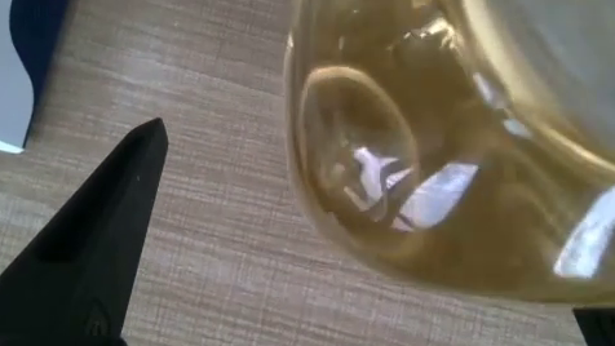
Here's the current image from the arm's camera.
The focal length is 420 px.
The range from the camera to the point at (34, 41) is 17.9 centimeters.
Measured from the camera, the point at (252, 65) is 20.1 centimeters away.
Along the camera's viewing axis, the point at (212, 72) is 20.0 centimeters out.
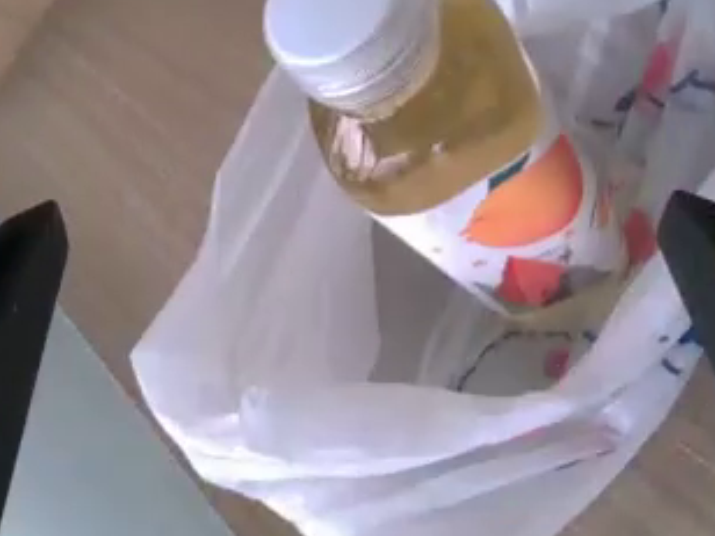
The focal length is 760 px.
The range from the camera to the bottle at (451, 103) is 19.6 centimeters.
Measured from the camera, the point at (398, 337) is 33.0 centimeters away.
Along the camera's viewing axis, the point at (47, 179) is 50.5 centimeters out.
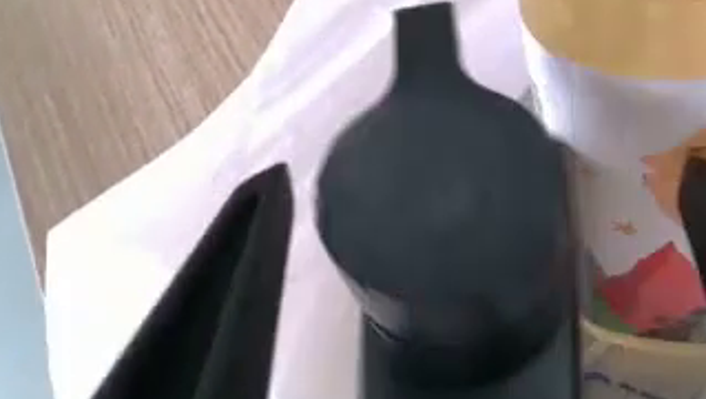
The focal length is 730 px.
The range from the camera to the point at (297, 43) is 24.3 centimeters.
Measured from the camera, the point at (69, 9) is 36.8 centimeters away.
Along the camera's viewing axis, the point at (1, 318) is 121.3 centimeters out.
